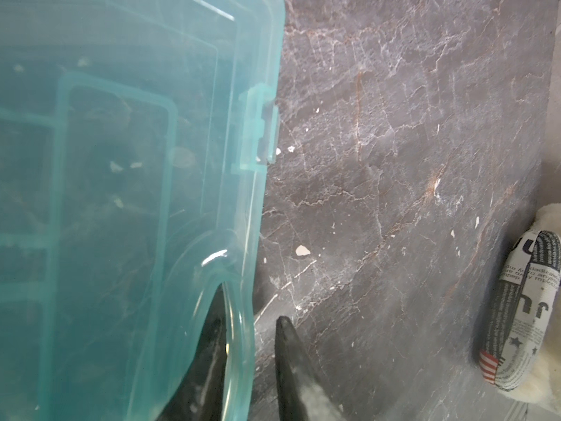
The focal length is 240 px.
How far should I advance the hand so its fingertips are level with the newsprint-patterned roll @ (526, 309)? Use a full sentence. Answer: To be level with the newsprint-patterned roll @ (526, 309), the gripper must still advance 9.3 centimeters.
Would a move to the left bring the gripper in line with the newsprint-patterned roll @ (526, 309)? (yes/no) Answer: no
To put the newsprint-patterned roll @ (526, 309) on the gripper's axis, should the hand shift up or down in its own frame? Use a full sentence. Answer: In the gripper's own frame, the vertical direction toward the newsprint-patterned roll @ (526, 309) is down.
